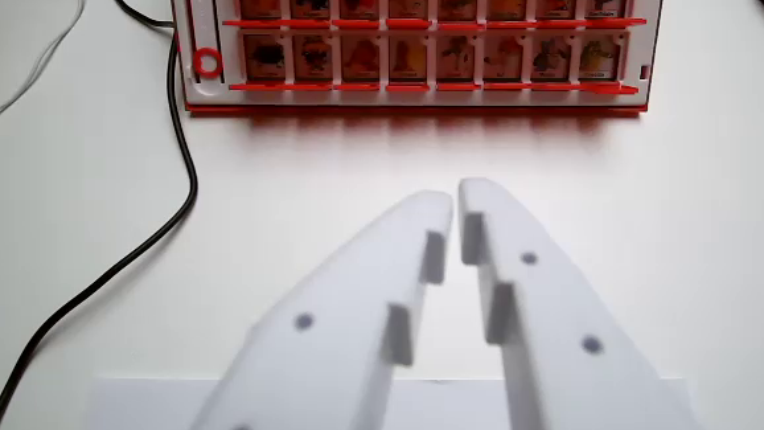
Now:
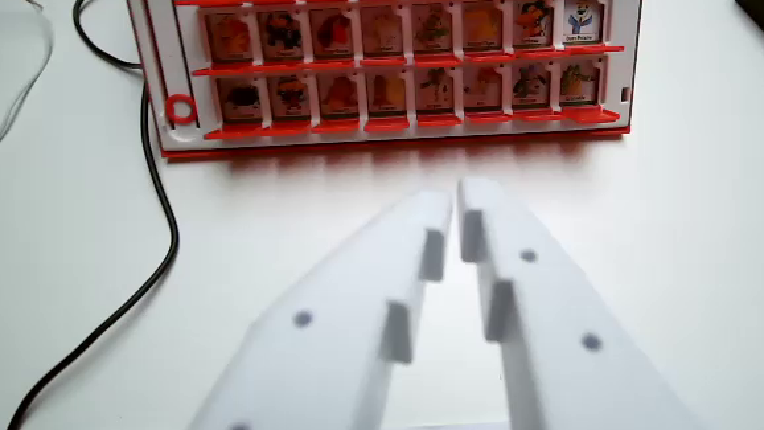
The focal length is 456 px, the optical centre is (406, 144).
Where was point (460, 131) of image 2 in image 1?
[479, 101]
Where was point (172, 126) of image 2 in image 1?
[197, 79]
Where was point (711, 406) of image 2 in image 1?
[720, 375]
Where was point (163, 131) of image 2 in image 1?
[188, 84]
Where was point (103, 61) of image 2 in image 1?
[134, 20]
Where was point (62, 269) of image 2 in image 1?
[83, 208]
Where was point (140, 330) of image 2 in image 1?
[156, 268]
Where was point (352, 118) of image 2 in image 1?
[372, 82]
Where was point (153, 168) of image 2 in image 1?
[177, 120]
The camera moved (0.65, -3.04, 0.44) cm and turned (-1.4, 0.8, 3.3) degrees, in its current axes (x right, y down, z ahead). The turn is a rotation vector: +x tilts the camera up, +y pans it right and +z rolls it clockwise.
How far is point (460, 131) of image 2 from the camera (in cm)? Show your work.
Match in image 1: (479, 101)
Lens distortion: small
With the camera's turn undone = (479, 101) rotated by (1.4, -0.8, -3.3) degrees = (470, 86)
Shift in y = 86 − 131 = -45 px
Pixels from centre = 86 − 144 = -58 px
Depth = (focal length × move down − pixels from centre × move ahead) / shift = (456 × (-3.04) − (-58) × 0.44) / (-45) = (-1386.24 − (-25.52)) / (-45) = -1360.72 / (-45) = 30.2 cm
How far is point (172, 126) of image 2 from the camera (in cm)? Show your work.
Match in image 1: (197, 79)
Lens distortion: small
With the camera's turn undone = (197, 79) rotated by (1.4, -0.8, -3.3) degrees = (185, 80)
Shift in y = 80 − 126 = -46 px
Pixels from centre = 80 − 144 = -64 px
Depth = (focal length × move down − pixels from centre × move ahead) / shift = (456 × (-3.04) − (-64) × 0.44) / (-46) = (-1386.24 − (-28.16)) / (-46) = -1358.08 / (-46) = 29.5 cm
